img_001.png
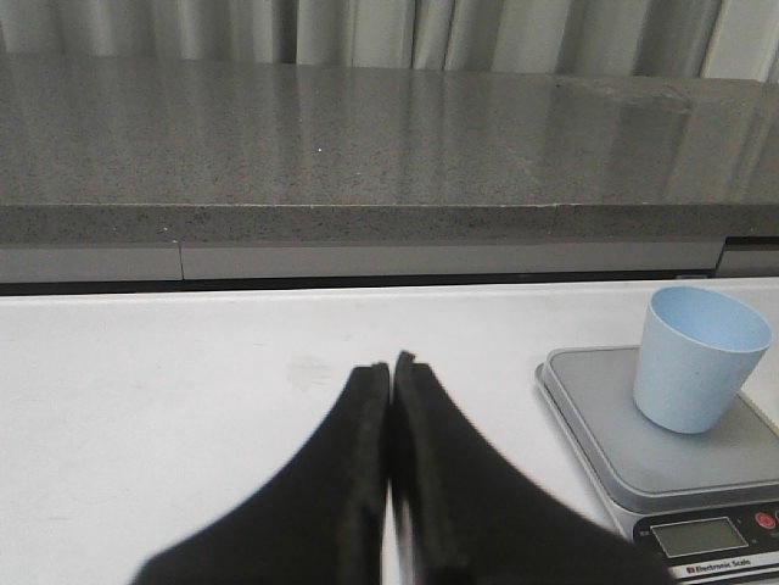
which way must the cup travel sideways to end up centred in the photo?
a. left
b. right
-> a.
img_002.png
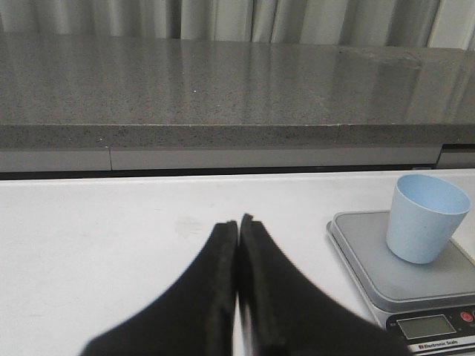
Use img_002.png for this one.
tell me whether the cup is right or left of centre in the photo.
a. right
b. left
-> a.
